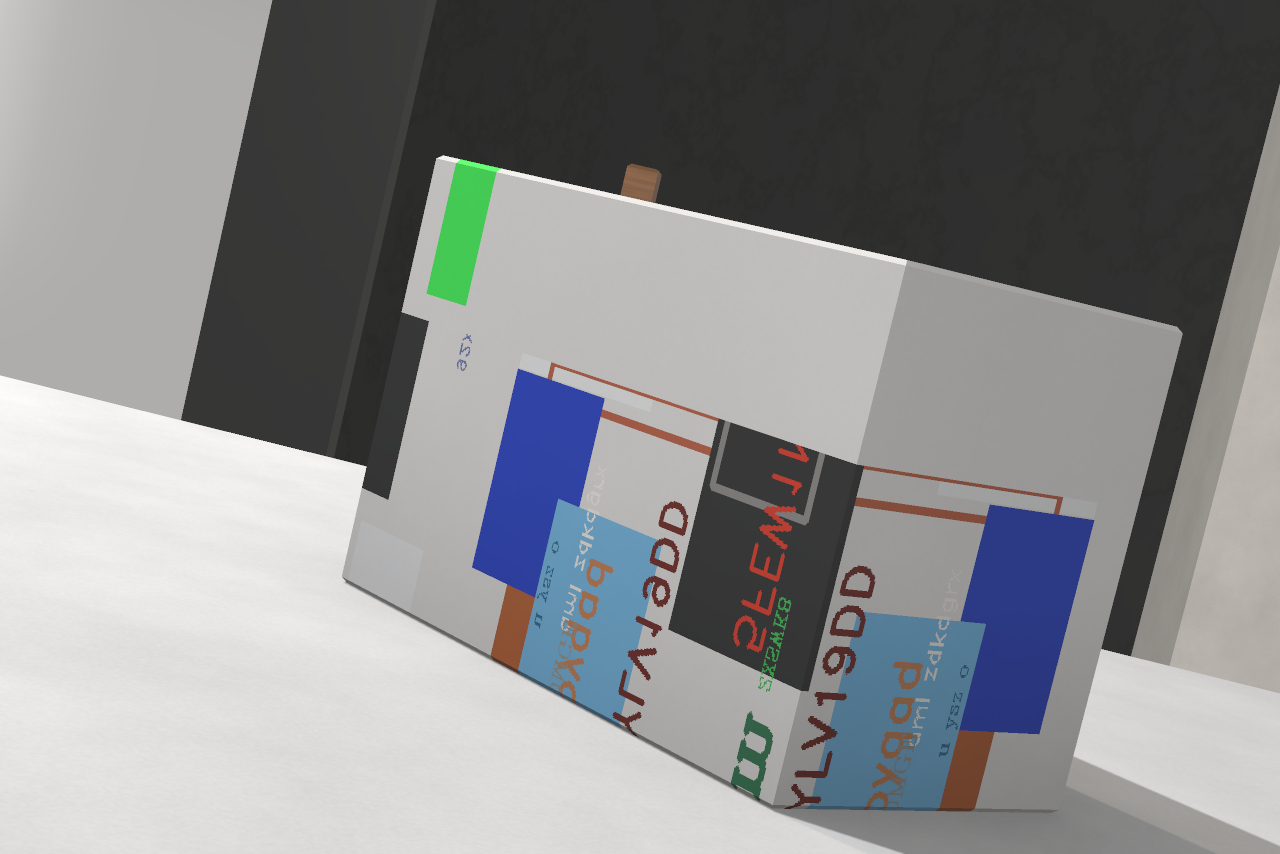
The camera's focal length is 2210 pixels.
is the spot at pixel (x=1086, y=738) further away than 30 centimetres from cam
Yes.

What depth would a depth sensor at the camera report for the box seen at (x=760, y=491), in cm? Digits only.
32.1

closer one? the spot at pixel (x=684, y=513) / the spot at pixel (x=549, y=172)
spot at pixel (x=684, y=513)

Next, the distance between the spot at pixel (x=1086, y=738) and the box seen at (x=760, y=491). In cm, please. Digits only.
13.2

